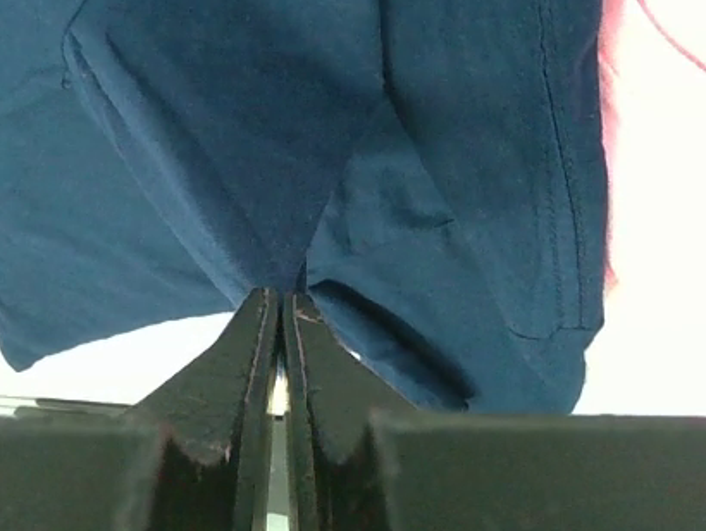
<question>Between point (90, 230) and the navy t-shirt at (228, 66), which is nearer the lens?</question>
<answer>the navy t-shirt at (228, 66)</answer>
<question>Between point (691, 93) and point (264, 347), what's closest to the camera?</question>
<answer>point (264, 347)</answer>
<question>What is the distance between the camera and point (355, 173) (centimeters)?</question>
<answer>26.9 cm</answer>
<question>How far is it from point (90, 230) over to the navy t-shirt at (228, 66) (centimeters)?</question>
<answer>23.9 cm</answer>
